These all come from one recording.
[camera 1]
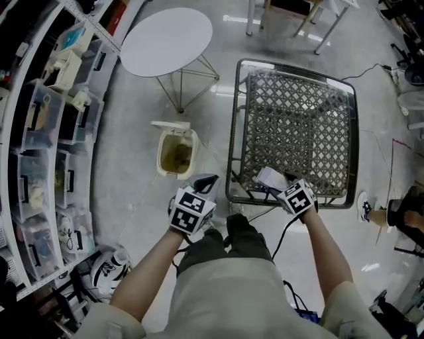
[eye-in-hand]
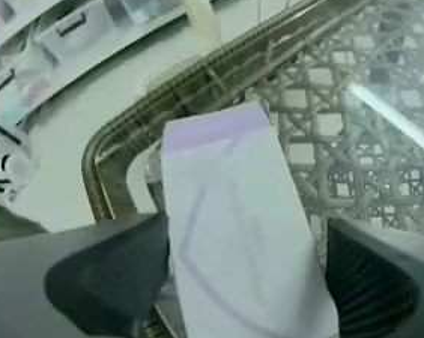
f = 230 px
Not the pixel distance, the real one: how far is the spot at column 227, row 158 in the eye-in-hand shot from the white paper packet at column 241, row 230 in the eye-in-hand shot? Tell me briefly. I get 0.032 metres.
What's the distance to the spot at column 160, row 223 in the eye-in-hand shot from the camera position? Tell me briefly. Depth: 0.095 metres.
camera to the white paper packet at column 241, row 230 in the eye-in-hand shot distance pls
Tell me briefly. I'd say 0.097 metres.
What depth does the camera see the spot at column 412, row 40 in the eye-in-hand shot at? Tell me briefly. The spot at column 412, row 40 in the eye-in-hand shot sits about 0.182 metres away.
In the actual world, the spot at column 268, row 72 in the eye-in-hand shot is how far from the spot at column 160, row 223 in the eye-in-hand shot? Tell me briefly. Looks like 0.205 metres.
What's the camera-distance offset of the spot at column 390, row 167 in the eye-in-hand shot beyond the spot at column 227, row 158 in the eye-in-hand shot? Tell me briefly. Something like 0.055 metres.
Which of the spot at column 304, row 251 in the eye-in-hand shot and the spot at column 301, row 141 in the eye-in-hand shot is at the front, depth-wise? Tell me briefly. The spot at column 304, row 251 in the eye-in-hand shot, it seems.
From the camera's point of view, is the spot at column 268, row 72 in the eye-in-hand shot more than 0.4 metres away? no
